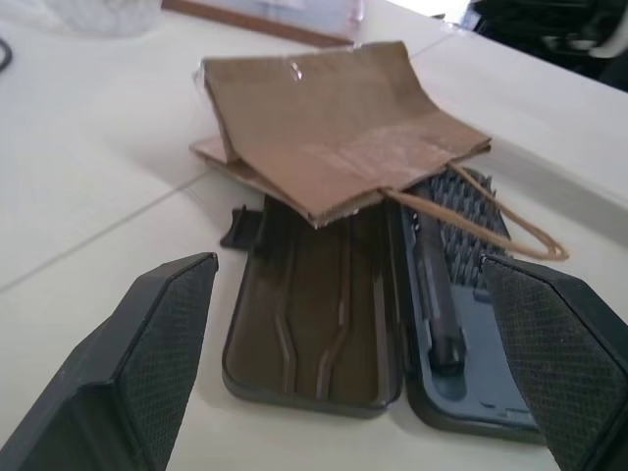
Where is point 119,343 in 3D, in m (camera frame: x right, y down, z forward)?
(-0.030, 0.017, 0.060)

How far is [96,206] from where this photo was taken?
0.746 ft

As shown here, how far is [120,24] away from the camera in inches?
15.26

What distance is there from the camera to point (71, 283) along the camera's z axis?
189 mm

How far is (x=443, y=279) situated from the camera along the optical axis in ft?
0.674

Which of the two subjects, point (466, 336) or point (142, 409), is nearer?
point (142, 409)

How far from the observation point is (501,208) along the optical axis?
1.004ft

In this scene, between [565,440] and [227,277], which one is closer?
[565,440]

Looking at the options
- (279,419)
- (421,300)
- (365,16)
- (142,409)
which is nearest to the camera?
(142,409)

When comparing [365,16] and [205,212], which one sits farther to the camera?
[365,16]

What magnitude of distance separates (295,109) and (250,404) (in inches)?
7.14

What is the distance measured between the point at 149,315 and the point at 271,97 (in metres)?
0.208

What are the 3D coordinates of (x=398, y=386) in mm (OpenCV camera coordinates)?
(39, 68, 176)

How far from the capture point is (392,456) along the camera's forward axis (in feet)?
0.526

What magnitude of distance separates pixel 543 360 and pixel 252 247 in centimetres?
16.6

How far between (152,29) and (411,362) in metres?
0.431

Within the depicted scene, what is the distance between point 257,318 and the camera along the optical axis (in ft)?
0.619

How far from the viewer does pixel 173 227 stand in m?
0.227

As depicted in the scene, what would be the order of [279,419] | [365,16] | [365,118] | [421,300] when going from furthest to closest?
[365,16] > [365,118] > [421,300] > [279,419]

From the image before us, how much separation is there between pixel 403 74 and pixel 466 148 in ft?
0.293

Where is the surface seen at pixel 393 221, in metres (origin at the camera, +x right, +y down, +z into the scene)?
(0.051, -0.010, 0.247)

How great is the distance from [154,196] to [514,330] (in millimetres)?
217

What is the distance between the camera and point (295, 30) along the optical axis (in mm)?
470
